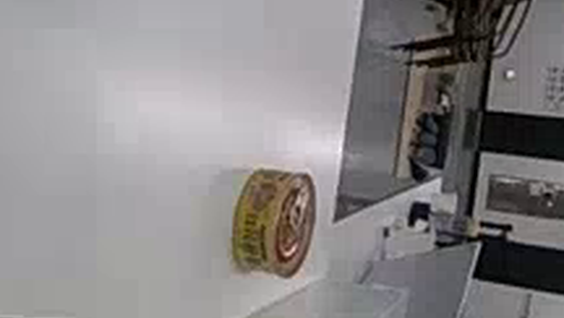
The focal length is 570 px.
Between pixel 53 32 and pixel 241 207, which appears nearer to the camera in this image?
pixel 53 32

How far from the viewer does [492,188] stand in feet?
31.810

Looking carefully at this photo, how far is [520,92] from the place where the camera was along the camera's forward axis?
30.752 feet

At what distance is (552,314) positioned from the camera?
9441 millimetres

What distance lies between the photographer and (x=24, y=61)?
0.821 ft

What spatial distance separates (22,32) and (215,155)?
166mm

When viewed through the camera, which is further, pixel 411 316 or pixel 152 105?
pixel 411 316

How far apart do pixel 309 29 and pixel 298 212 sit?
19.0cm

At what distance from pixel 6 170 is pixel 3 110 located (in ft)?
0.082

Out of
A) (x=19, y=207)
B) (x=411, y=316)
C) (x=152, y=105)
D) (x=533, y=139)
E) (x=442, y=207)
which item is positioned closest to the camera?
(x=19, y=207)

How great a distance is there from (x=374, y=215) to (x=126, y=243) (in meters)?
0.938

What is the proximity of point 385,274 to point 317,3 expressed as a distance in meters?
0.752

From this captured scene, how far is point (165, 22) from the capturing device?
1.083 ft

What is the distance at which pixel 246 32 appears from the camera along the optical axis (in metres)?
0.414

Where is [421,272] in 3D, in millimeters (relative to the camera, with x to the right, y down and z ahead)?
(273, 221, 1085)

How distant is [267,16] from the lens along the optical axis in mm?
438

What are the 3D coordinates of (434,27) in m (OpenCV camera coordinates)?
(1.467, -1.267, 5.230)

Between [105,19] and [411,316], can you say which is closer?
[105,19]

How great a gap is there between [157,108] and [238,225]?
0.363 ft

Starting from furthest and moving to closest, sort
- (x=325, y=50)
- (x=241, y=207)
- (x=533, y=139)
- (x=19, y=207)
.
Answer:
(x=533, y=139)
(x=325, y=50)
(x=241, y=207)
(x=19, y=207)

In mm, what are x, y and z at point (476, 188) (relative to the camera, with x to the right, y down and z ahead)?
(3484, 543, 9788)

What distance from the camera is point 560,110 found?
912.5 centimetres

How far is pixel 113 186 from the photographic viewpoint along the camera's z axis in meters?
0.306
